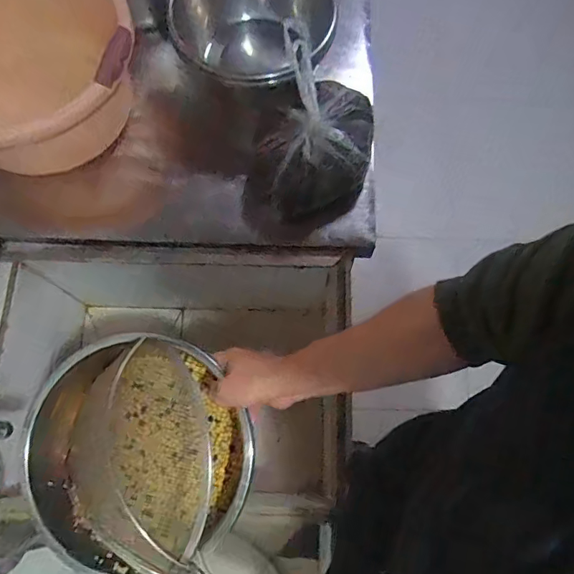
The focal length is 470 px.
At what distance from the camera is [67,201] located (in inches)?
35.04

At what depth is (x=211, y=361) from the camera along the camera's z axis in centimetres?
57.7

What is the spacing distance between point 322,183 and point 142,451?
522 mm

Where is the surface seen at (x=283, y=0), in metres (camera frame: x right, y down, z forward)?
(-0.006, -0.535, 0.933)

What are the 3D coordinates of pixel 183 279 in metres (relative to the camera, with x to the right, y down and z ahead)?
(-0.207, -0.012, 0.962)

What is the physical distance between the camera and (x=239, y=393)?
526 millimetres

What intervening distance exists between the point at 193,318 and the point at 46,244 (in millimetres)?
318

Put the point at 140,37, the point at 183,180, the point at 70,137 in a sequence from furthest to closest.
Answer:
the point at 140,37 → the point at 183,180 → the point at 70,137

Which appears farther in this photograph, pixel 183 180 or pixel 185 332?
pixel 185 332

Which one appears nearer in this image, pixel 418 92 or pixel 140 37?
pixel 418 92

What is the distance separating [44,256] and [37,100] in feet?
0.955

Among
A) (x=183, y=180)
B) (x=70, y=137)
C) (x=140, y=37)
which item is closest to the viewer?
(x=70, y=137)

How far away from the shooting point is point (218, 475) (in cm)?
60.6

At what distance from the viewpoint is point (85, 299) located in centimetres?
95.4

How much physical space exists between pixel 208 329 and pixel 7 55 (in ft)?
1.912

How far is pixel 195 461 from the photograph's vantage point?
23.89 inches

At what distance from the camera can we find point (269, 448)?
0.920m

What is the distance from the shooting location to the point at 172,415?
61.8 cm

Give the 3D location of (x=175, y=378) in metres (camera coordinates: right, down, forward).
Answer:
(-0.152, 0.127, 0.644)

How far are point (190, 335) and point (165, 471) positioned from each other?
0.439 metres

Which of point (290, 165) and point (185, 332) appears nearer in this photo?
point (290, 165)

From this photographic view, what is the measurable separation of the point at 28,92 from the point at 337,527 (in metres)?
0.871

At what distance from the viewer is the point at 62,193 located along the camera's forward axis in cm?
88.0
